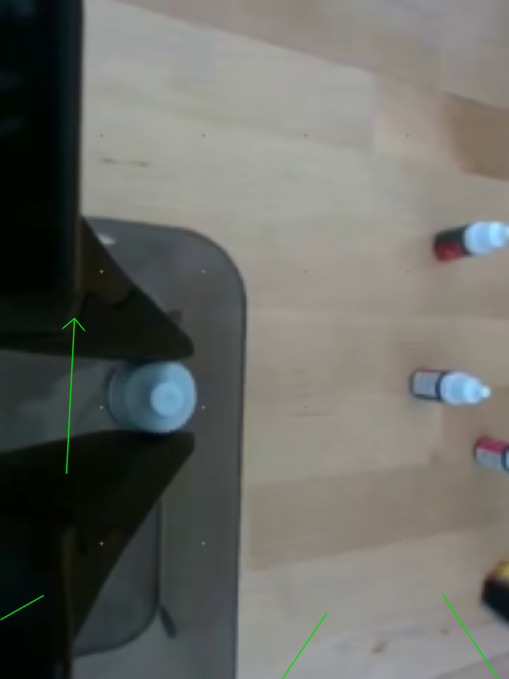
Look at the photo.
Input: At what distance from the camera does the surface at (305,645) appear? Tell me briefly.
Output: Close to 26.8 cm.
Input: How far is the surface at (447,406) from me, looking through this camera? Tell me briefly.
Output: Looks like 30.6 cm.
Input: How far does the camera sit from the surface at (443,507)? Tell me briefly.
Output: 30.7 cm from the camera.
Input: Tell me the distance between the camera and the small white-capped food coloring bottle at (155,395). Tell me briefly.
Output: 9.0 cm or so.
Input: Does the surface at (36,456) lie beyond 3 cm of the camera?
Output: Yes
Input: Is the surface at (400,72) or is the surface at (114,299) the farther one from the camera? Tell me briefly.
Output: Looks like the surface at (400,72).
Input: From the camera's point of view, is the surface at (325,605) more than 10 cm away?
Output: Yes
